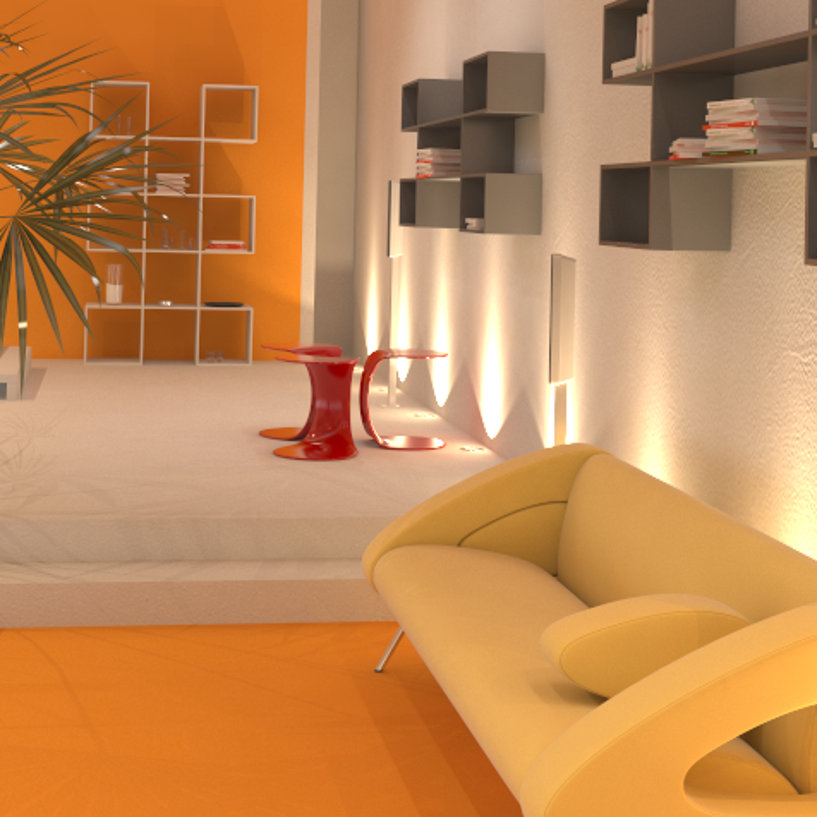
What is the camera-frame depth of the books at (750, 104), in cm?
396.3
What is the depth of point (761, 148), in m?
3.955
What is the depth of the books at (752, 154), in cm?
395.7
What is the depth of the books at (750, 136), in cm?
396.3
